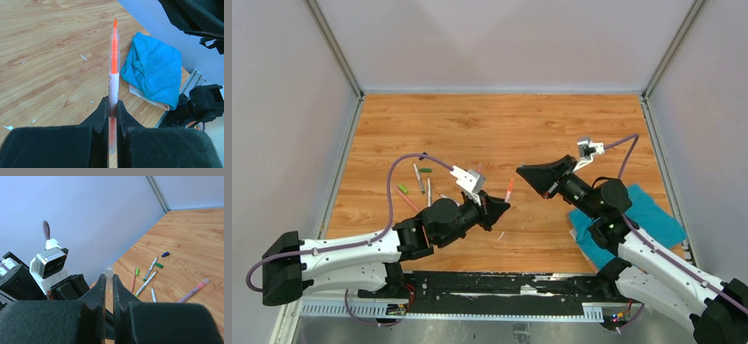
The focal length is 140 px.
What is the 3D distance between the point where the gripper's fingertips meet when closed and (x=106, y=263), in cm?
71.2

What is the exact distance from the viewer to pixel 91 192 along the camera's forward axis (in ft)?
2.35

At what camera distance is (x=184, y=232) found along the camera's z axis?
2.008ft

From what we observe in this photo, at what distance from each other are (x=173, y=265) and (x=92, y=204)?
0.52 metres

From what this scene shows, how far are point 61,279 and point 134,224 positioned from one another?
0.70 m

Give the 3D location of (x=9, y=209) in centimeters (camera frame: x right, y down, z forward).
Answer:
(-46.3, -22.8, 61.7)

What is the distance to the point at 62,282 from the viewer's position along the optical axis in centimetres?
22.8

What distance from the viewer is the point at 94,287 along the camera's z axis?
0.10 m

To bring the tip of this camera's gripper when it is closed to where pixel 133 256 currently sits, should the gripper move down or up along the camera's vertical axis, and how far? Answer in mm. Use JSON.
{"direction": "up", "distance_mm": 35}

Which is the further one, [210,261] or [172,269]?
[172,269]

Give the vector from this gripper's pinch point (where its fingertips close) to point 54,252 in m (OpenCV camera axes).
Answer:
(-0.083, -0.030, 0.065)

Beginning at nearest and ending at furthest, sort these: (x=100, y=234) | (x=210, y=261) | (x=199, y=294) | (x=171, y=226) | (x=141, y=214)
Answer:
(x=199, y=294) < (x=210, y=261) < (x=171, y=226) < (x=100, y=234) < (x=141, y=214)

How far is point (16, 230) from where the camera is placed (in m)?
0.65

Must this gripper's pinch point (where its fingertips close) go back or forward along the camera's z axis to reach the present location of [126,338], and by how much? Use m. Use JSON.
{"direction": "back", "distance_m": 0.110}

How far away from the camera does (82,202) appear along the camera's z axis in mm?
716

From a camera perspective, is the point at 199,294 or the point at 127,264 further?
the point at 127,264

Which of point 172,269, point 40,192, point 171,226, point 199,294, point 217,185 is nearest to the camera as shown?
point 199,294

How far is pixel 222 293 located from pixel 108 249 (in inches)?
23.58

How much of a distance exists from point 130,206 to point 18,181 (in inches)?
22.60

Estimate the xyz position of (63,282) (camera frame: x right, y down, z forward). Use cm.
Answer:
(-8.2, 3.9, 23.2)

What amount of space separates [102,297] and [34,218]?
28.37 inches

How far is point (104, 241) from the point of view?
32.18 inches

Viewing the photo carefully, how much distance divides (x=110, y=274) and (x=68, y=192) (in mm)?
683

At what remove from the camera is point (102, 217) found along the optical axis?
77.4 cm

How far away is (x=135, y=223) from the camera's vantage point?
2.808 feet

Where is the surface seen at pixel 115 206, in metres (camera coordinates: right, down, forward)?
(0.027, -0.301, 0.784)
